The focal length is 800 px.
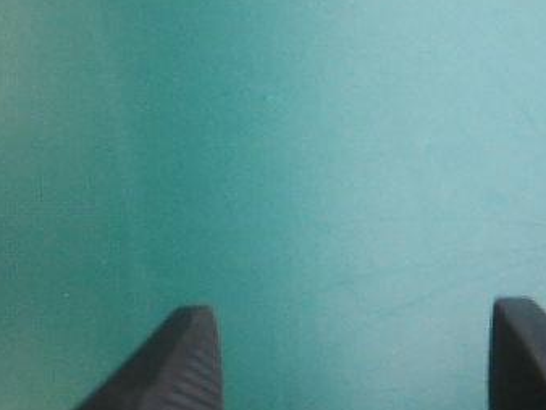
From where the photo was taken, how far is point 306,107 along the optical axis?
41.6cm

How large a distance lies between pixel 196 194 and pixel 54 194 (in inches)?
2.78

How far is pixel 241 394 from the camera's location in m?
0.386

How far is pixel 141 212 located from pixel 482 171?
0.174 m

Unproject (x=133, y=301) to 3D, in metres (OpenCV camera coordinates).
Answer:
(-0.067, 0.046, 0.400)

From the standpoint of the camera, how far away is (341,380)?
1.261 ft

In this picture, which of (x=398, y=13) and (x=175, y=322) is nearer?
(x=175, y=322)

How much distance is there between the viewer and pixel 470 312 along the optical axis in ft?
1.270

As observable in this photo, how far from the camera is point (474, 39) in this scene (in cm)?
41.9

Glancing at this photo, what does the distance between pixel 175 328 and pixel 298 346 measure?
284 mm

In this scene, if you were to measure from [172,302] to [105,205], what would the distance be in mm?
60

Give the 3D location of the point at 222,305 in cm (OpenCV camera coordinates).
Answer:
(-2.4, 4.9, 39.6)

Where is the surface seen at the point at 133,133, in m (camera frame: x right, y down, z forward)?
(-0.072, -0.037, 0.419)

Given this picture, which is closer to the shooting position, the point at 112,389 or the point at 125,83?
the point at 112,389

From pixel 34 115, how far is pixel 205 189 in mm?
98

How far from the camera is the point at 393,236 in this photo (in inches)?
15.67

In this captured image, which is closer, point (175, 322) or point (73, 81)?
point (175, 322)

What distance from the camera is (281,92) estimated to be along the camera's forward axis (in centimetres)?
41.9

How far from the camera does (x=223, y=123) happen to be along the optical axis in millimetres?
417

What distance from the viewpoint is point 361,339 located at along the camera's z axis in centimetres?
38.8
